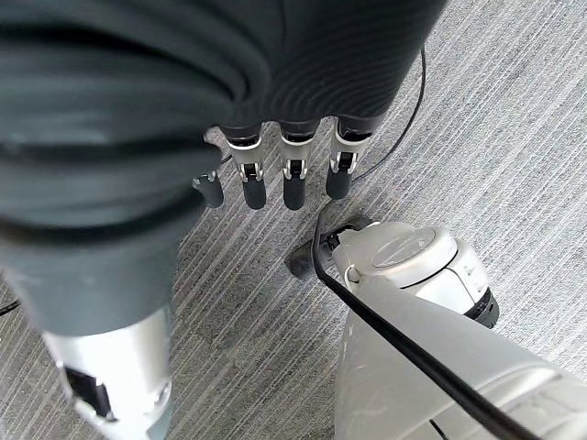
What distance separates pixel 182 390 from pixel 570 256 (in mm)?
869

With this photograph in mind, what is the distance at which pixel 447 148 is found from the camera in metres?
0.551

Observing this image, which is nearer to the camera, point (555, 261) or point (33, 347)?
point (555, 261)

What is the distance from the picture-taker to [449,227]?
569mm

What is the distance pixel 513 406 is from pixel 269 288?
0.525 meters

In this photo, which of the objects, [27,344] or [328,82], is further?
[27,344]

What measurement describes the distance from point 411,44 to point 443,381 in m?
0.128

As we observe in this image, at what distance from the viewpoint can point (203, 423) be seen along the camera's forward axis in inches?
27.71

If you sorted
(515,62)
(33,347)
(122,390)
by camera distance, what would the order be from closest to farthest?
(122,390), (515,62), (33,347)

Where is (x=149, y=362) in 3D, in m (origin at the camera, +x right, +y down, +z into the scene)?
(-0.030, 0.029, 0.066)

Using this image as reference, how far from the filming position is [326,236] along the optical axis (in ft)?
1.827

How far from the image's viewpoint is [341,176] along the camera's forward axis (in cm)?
21.4

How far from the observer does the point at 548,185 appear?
1.759ft

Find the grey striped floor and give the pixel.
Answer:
(513, 138)

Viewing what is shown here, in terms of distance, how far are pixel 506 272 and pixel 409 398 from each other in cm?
56.9

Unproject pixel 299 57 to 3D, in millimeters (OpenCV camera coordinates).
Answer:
(4, -37, 61)

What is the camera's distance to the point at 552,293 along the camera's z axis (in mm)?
561

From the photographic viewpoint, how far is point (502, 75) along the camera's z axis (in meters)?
0.523
